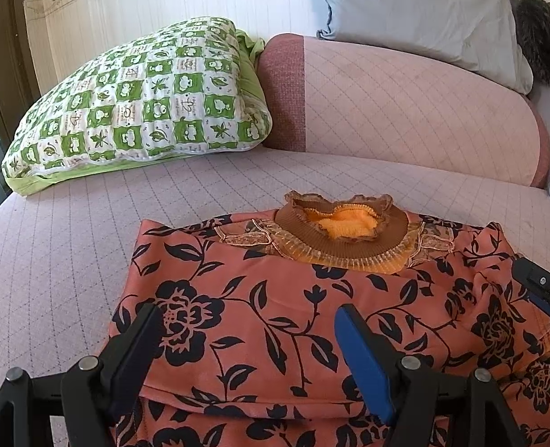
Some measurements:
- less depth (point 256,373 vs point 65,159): point 256,373
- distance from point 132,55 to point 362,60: 445 millimeters
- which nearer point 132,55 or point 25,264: point 25,264
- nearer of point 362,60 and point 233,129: point 233,129
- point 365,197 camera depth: 361 millimeters
